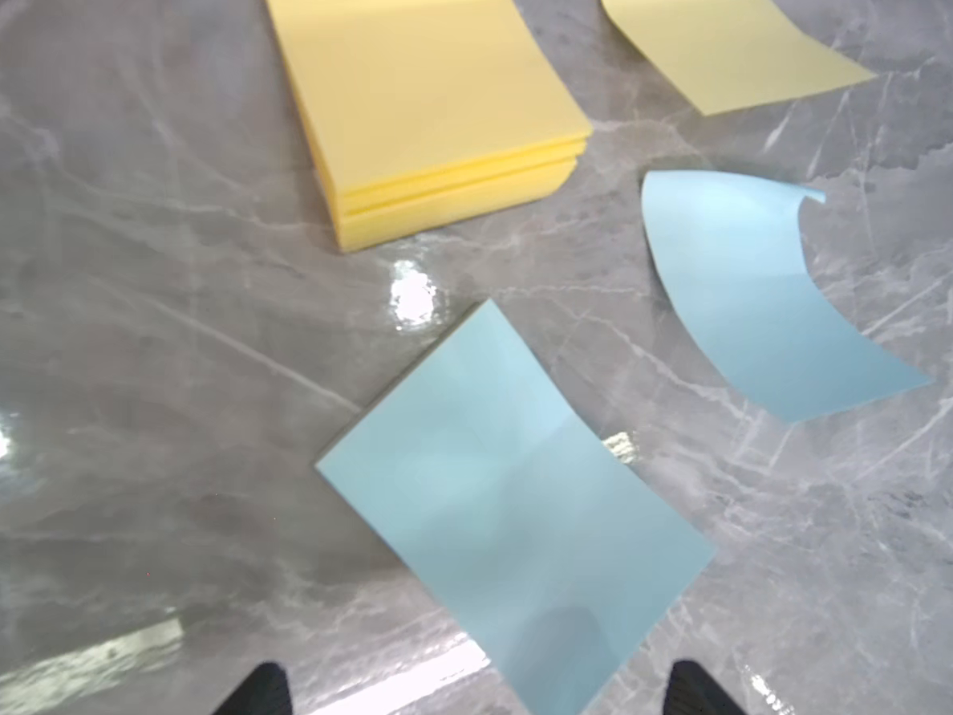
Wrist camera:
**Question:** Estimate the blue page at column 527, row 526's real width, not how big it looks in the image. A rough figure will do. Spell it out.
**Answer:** fifty-one millimetres

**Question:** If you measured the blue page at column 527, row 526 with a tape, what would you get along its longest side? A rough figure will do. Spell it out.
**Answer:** seventy-four millimetres

